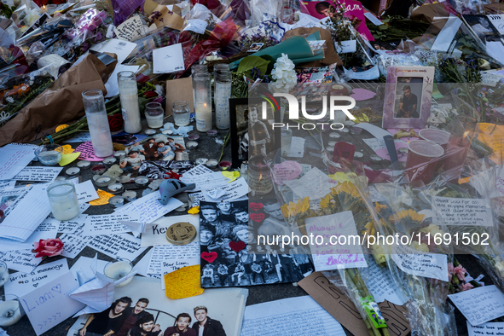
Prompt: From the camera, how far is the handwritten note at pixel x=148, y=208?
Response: 118.1 centimetres

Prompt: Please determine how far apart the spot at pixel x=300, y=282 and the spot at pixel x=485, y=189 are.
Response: 52.4 centimetres

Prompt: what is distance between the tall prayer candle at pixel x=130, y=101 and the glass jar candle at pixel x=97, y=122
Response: 16.6 centimetres

